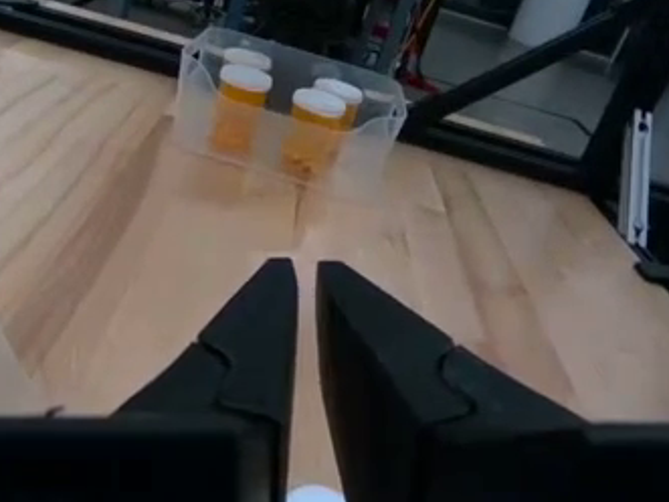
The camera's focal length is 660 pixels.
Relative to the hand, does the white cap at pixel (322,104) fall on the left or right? Right!
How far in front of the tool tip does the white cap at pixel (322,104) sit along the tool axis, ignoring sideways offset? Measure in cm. I'd say 44.0 cm.
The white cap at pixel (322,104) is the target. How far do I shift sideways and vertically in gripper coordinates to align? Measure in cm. It's 4.6 cm right and 6.8 cm down in the gripper's frame.
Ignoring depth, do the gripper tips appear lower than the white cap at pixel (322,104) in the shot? Yes.
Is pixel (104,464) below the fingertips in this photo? Yes.
